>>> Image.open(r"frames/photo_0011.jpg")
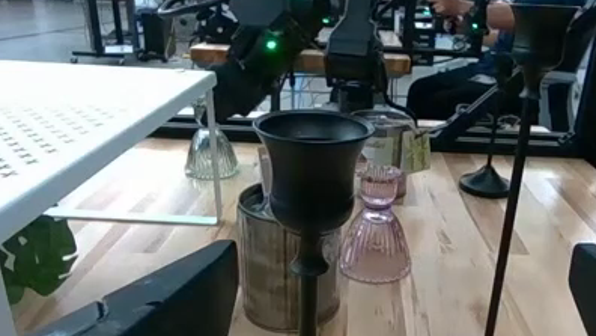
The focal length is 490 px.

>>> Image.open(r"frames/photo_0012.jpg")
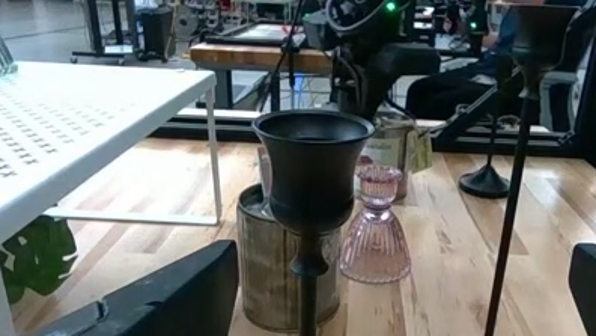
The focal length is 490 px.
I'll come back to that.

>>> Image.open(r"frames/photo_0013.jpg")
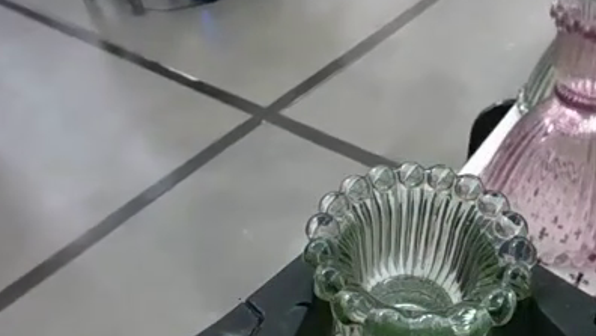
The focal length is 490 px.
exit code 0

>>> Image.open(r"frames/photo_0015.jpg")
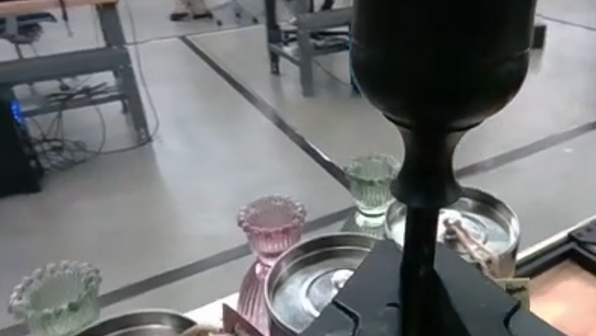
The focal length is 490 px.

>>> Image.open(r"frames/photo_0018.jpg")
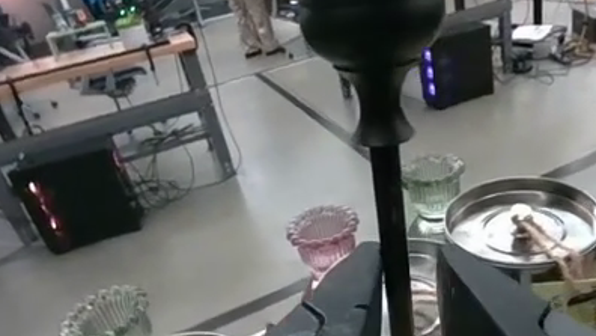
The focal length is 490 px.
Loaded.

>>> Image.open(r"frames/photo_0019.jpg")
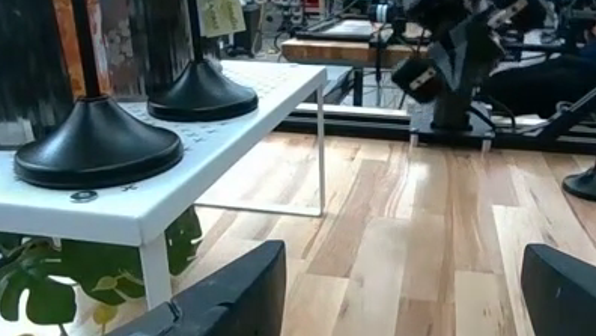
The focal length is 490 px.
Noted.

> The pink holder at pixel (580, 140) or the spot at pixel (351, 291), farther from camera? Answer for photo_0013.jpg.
pink holder at pixel (580, 140)
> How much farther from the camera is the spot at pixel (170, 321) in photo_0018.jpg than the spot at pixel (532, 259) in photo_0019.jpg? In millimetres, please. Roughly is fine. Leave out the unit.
1976
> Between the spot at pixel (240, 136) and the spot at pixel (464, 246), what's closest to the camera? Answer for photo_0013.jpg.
spot at pixel (464, 246)
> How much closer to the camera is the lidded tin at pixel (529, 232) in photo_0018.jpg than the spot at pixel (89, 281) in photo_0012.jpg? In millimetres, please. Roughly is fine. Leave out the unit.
208
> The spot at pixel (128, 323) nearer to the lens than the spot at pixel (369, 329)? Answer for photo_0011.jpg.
yes
